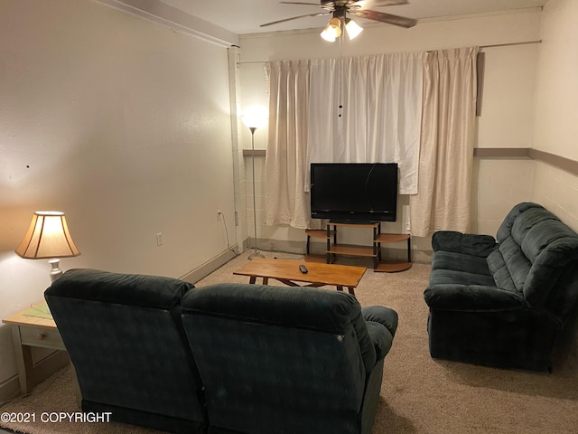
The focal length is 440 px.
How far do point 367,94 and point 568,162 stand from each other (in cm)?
221

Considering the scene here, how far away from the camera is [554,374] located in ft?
8.96

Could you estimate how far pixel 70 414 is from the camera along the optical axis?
2.43 metres

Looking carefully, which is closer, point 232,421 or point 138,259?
point 232,421

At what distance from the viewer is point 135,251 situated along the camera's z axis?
3658mm

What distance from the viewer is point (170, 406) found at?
2.16 meters

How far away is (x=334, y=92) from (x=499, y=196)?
2.09 metres

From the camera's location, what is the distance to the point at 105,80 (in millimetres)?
3217

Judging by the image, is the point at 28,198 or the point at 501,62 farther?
the point at 501,62

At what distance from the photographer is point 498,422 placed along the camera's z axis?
2309mm

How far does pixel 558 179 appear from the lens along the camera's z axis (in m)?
3.52

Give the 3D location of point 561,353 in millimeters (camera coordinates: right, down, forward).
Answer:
(1737, 867, 2812)

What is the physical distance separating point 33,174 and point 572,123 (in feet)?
12.1

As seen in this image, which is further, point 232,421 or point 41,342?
point 41,342

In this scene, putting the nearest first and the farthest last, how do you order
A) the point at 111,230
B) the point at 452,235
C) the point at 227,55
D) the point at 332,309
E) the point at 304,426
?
the point at 332,309 → the point at 304,426 → the point at 111,230 → the point at 452,235 → the point at 227,55

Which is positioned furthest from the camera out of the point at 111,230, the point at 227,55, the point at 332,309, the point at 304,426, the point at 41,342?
the point at 227,55

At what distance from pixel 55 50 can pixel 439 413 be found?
10.4 ft

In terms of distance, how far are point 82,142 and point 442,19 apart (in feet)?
11.9

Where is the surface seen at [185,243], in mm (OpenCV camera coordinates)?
(-1029, 265, 4387)

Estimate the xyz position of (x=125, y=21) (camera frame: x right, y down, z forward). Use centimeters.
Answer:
(-126, -151, 340)

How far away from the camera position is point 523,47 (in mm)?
4297

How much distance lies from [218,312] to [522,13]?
4.24 meters

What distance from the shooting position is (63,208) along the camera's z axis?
294cm
